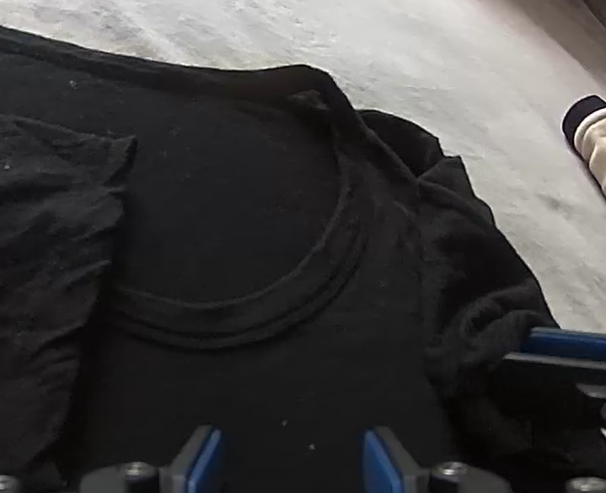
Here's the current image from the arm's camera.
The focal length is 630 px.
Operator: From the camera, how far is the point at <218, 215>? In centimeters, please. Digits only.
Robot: 22.5
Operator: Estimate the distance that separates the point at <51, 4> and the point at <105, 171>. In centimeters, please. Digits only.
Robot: 12.2
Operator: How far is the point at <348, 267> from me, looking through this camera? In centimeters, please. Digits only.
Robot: 24.1
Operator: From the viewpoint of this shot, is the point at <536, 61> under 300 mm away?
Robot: No
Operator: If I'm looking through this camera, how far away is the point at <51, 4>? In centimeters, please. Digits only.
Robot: 26.6
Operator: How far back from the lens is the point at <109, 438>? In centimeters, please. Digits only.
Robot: 15.2
